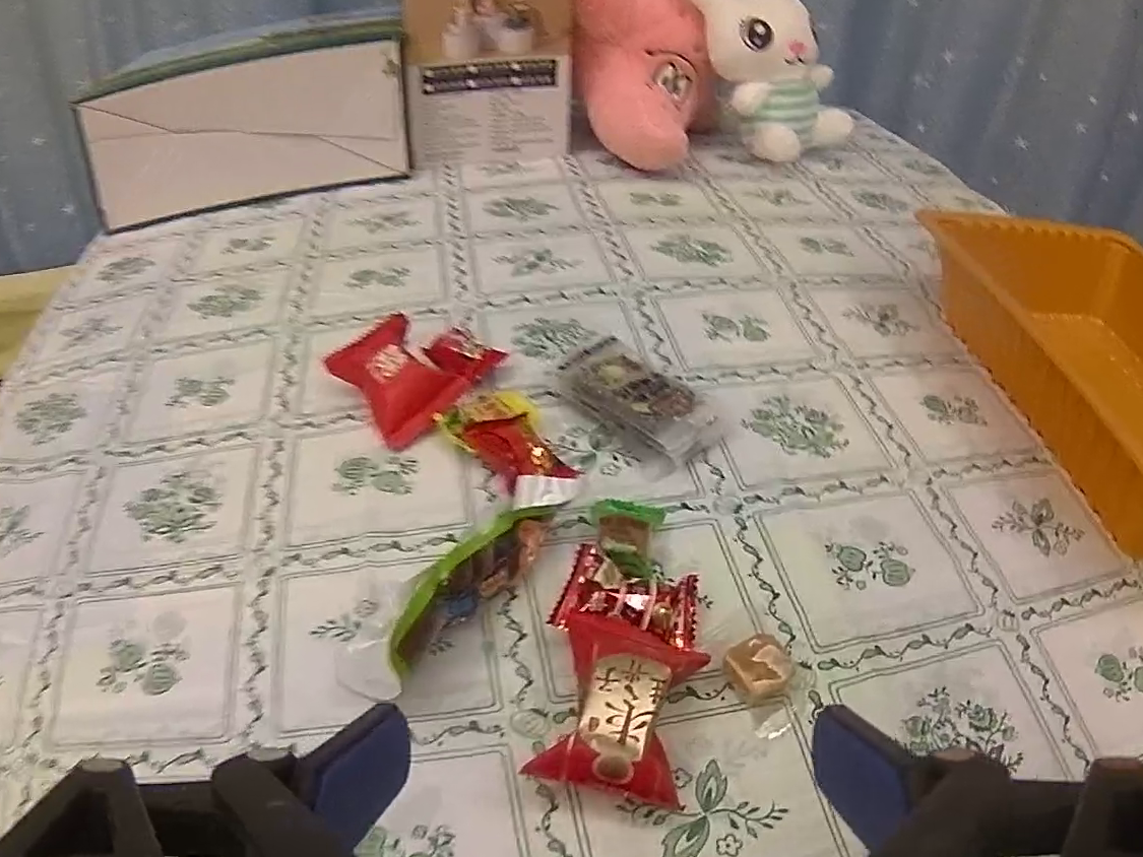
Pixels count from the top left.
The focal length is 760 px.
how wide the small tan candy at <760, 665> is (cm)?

Approximately 2.4 centimeters.

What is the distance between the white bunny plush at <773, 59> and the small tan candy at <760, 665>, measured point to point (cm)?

Approximately 52.6 centimeters.

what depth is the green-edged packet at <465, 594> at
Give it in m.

Approximately 0.266 meters.

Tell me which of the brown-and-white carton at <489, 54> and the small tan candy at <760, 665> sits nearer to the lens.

The small tan candy.

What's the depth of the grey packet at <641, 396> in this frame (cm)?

Approximately 34.4 centimeters.

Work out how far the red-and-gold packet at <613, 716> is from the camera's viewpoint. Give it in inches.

Approximately 9.0 inches.

